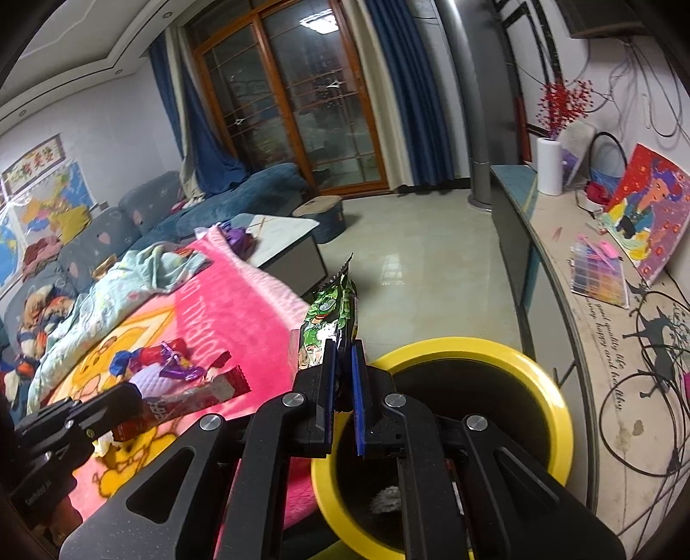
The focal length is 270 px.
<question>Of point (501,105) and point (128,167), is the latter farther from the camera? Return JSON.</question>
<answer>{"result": true}</answer>
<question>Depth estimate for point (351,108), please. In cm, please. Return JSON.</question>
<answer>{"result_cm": 198.9}</answer>
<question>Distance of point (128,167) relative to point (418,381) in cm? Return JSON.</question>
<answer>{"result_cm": 360.9}</answer>
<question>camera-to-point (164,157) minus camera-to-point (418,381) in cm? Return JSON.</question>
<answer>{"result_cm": 223.4}</answer>
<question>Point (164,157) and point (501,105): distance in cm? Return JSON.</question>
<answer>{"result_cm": 360.3}</answer>
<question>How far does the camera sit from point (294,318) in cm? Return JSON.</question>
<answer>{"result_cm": 33.8}</answer>
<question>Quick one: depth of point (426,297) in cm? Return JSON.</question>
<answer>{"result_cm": 112.3}</answer>
